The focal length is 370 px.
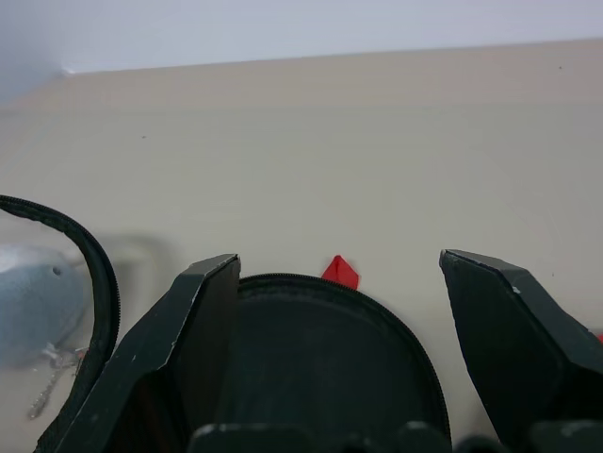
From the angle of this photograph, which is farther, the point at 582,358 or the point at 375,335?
the point at 375,335

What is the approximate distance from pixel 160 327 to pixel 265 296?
0.16 metres

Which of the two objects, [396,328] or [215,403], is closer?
[215,403]

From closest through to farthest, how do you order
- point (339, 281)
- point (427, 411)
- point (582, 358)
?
1. point (582, 358)
2. point (427, 411)
3. point (339, 281)

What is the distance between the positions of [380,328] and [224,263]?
132 millimetres

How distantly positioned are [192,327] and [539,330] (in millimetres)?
60

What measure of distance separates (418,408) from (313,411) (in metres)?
0.05

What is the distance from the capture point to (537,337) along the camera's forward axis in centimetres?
6.2

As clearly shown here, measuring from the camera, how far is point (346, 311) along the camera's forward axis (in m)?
0.21

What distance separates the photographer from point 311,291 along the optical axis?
222mm

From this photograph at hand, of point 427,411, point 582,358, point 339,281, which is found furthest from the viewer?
point 339,281

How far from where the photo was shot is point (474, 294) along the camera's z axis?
82 mm

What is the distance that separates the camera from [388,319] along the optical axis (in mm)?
198

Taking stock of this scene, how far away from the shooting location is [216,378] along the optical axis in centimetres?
7.6

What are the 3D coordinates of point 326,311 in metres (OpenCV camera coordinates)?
(0.017, 0.048, 0.209)

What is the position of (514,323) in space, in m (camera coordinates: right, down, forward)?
(0.040, 0.018, 0.068)

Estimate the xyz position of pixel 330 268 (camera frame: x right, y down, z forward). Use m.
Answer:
(0.021, 0.026, 0.233)

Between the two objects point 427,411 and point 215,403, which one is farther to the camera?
point 427,411

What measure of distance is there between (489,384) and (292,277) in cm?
16.0

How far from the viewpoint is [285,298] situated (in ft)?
0.72

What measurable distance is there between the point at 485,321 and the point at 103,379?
0.238 feet

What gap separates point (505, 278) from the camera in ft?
0.24

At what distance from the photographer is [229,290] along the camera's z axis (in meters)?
0.09
